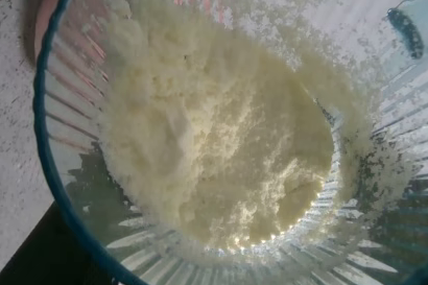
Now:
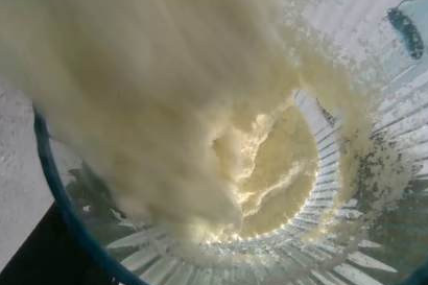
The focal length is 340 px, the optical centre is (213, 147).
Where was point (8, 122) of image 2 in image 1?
[23, 128]
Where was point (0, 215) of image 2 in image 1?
[18, 223]
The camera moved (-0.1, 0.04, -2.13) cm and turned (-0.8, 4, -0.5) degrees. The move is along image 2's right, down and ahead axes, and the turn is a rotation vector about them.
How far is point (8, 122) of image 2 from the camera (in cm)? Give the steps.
Match in image 1: (23, 128)
Lens distortion: small
Without the rotation = (23, 128) rotated by (0.8, -4, 0.5) degrees = (-9, 120)
Parallax in x = -9 - 8 = -17 px
Pixels from centre = -9 - 213 = -222 px
Depth = (focal length × move right - pixels from centre × move ahead) / parallax = (340 × (-0.1) - (-222) × (-2.13)) / (-17) = (-34 - 472.86) / (-17) = -506.86 / (-17) = 29.8 cm
